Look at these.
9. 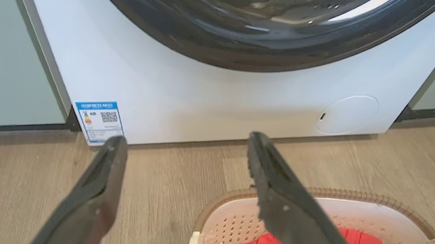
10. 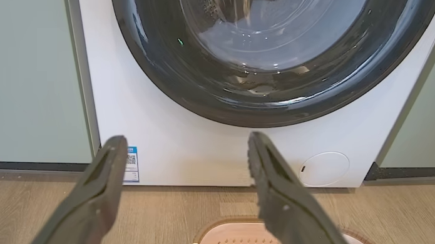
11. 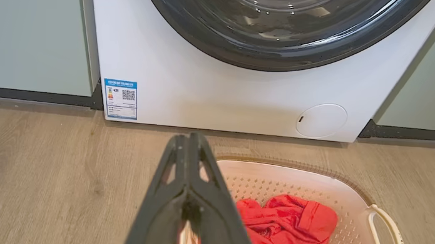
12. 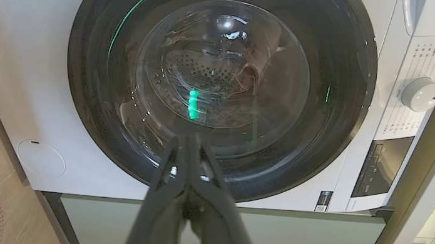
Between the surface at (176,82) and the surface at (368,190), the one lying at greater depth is the surface at (368,190).
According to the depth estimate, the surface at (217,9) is 0.45 m from the camera.
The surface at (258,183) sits 0.60 m from the camera.
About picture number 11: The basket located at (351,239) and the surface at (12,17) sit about 0.69 m from each other.
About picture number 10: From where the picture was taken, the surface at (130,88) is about 0.54 m away.
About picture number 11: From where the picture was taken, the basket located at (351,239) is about 0.51 m away.
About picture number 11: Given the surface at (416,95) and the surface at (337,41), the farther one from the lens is the surface at (416,95).
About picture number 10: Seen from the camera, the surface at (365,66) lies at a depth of 0.52 m.
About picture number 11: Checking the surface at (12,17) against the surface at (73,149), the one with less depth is the surface at (12,17).
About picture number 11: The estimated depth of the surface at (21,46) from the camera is 0.55 m.
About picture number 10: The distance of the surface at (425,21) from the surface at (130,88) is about 0.49 m.
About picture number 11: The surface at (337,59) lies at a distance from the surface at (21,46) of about 0.58 m.
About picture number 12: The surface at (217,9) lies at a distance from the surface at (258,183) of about 0.33 m.
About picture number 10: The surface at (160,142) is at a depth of 0.63 m.
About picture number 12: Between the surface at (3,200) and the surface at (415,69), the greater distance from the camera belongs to the surface at (3,200).
